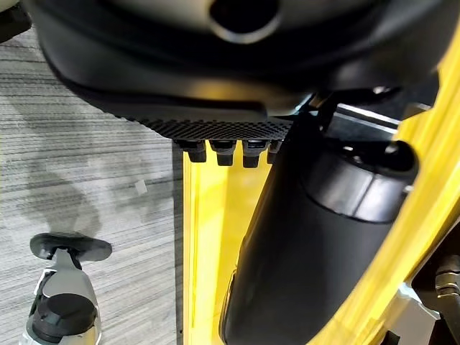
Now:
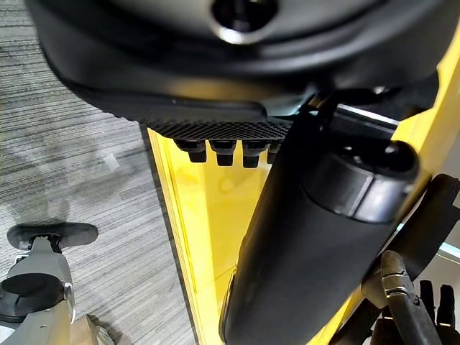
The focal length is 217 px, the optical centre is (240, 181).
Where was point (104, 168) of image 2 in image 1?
[133, 192]
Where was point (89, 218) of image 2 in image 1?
[107, 235]
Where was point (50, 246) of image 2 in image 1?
[71, 260]
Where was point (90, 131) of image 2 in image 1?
[129, 159]
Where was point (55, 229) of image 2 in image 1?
[75, 243]
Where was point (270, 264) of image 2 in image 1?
on the gripper
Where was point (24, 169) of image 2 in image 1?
[63, 184]
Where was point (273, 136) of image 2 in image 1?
on the gripper
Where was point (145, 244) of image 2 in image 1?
[151, 268]
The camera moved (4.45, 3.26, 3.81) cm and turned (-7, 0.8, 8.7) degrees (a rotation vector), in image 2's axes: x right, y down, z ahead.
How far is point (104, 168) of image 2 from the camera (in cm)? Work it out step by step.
Match in image 1: (133, 192)
Lens distortion: small
Without the rotation = (133, 192) rotated by (7, -0.8, -8.7) degrees = (130, 182)
Parallax in x = 130 - 104 = 26 px
Pixels from centre = 130 - 240 = -110 px
Depth = (focal length * move right - pixels from centre * move ahead) / parallax = (217 * 4.45 - (-110) * 3.81) / 26 = (965.65 - (-419.1)) / 26 = 1384.75 / 26 = 53.3 cm
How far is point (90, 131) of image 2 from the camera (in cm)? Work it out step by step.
Match in image 1: (129, 159)
Lens distortion: small
Without the rotation = (129, 159) rotated by (7, -0.8, -8.7) degrees = (119, 149)
Parallax in x = 119 - 90 = 29 px
Pixels from centre = 119 - 240 = -121 px
Depth = (focal length * move right - pixels from centre * move ahead) / parallax = (217 * 4.45 - (-121) * 3.81) / 29 = (965.65 - (-461.01)) / 29 = 1426.66 / 29 = 49.2 cm
